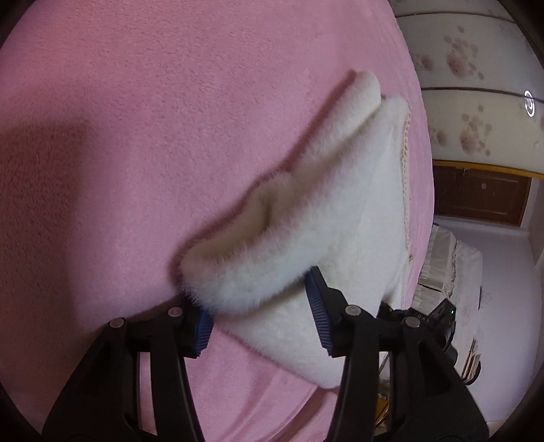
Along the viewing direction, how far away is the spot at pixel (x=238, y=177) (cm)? 10 cm.
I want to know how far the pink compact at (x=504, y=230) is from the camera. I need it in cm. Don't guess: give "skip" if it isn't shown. skip
